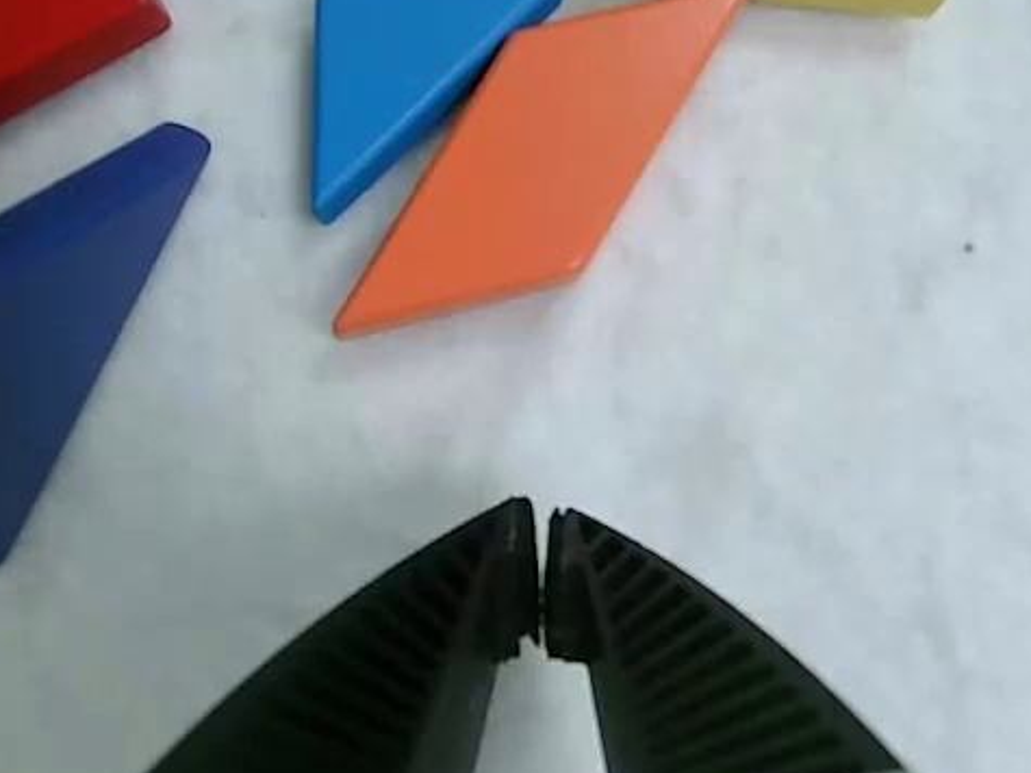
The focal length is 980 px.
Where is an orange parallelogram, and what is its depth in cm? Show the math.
Pixel: (541, 159)
Endpoints: (464, 112), (621, 209)
Size in pixels = sqrt((621 - 464)**2 + (209 - 112)**2) = 185 px
Real size ~ 2.5 cm
Distance from the camera = focal length * real size / size in pixels = 980 * 2.5 / 185 = 13.2 cm
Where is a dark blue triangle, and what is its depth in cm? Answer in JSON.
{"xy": [31, 333], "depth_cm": 11.7}
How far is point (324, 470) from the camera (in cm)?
13.6
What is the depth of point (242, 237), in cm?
13.9
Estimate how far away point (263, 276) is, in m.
0.139
